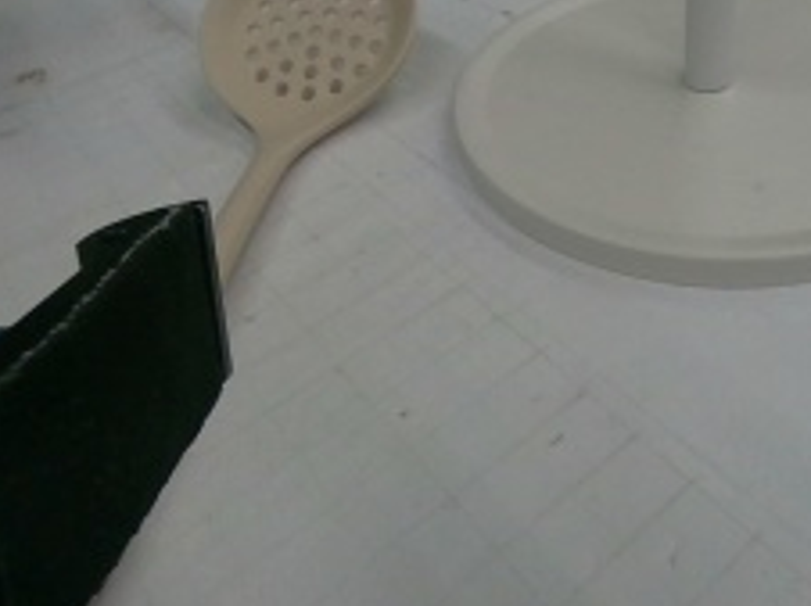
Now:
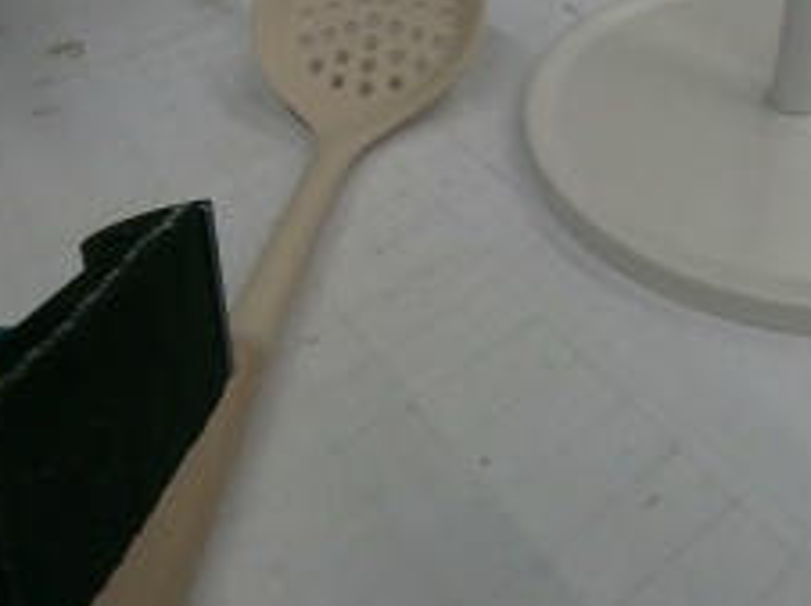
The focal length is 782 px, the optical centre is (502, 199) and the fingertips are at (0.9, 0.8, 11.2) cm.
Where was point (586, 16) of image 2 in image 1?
[518, 17]
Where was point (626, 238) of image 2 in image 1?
[542, 209]
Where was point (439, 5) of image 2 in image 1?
[375, 13]
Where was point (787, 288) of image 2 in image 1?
[690, 244]
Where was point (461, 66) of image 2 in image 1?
[394, 67]
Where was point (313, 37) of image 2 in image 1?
[259, 50]
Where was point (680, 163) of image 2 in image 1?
[597, 141]
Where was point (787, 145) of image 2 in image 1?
[698, 119]
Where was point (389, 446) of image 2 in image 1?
[317, 406]
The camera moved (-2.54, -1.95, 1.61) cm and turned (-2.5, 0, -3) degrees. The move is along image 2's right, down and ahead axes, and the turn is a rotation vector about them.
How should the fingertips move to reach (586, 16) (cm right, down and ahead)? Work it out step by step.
Match in image 1: (518, 17)
Lens distortion: small
With the camera's turn undone = (518, 17) rotated by (2.5, 0, 3) degrees = (529, -18)
Shift in x = 529 - 586 = -57 px
Pixels from centre = 529 - 502 = 27 px
Depth = (focal length × move right - pixels from centre × move ahead) / shift = (782 × (-2.54) - 27 × 1.61) / (-57) = (-1986.28 - 43.47) / (-57) = -2029.75 / (-57) = 35.6 cm
Right of the camera = (x - centre x) × depth / focal length = (586 - 502) × 35.6 / 782 = 3.8 cm
Down from the camera = (y - centre y) × depth / focal length = (16 - 199) × 35.6 / 782 = -8.3 cm
From the fingertips = (right, down, depth) - fingertips = (3.8, -8.3, 35.6) - (0.9, 0.8, 11.2) = (2.9, -9.1, 24.4) cm
Between the fingers? no
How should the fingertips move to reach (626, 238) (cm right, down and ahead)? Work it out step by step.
Match in image 1: (542, 209)
Lens distortion: small
With the camera's turn undone = (542, 209) rotated by (2.5, 0, 3) degrees = (542, 177)
Shift in x = 542 - 626 = -84 px
Pixels from centre = 542 - 502 = 40 px
Depth = (focal length × move right - pixels from centre × move ahead) / shift = (782 × (-2.54) - 40 × 1.61) / (-84) = (-1986.28 - 64.4) / (-84) = -2050.68 / (-84) = 24.4 cm
Right of the camera = (x - centre x) × depth / focal length = (626 - 502) × 24.4 / 782 = 3.9 cm
Down from the camera = (y - centre y) × depth / focal length = (238 - 199) × 24.4 / 782 = 1.2 cm
From the fingertips = (right, down, depth) - fingertips = (3.9, 1.2, 24.4) - (0.9, 0.8, 11.2) = (3.0, 0.4, 13.2) cm
Between the fingers? no
